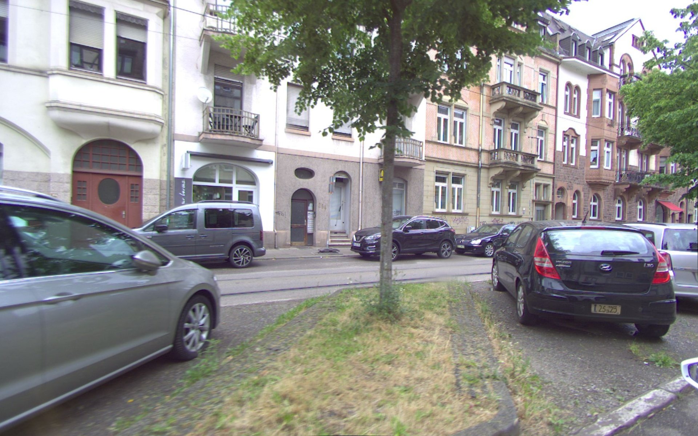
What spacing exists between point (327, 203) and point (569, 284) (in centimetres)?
1025

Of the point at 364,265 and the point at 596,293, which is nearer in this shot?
the point at 596,293

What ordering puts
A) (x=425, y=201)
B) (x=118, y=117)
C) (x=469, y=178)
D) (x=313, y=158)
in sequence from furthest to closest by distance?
1. (x=469, y=178)
2. (x=425, y=201)
3. (x=313, y=158)
4. (x=118, y=117)

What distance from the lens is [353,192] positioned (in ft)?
55.9

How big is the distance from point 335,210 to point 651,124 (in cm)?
1229

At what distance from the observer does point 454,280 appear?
7.42 m

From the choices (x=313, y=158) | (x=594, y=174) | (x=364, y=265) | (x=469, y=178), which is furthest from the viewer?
(x=594, y=174)

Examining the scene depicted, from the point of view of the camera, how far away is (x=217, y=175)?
1442cm

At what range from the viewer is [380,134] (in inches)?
163

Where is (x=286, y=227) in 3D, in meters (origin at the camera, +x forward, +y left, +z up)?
(15.36, 2.80, -0.31)

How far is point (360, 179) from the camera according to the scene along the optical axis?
17.1 metres

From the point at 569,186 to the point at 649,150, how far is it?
13131mm

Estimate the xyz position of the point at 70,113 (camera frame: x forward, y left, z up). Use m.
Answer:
(10.97, 8.61, 3.15)

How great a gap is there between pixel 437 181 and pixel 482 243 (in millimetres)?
5900

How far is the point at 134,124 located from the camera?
11824mm

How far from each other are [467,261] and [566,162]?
750 inches

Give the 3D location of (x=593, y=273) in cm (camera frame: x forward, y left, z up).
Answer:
(447, -302, -63)

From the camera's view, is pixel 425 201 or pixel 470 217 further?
pixel 470 217

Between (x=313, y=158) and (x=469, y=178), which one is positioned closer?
(x=313, y=158)

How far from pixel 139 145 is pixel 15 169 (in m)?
3.42

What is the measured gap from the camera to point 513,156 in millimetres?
21700

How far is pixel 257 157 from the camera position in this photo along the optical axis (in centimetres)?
1430

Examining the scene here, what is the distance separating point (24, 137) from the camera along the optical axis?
11.0 m
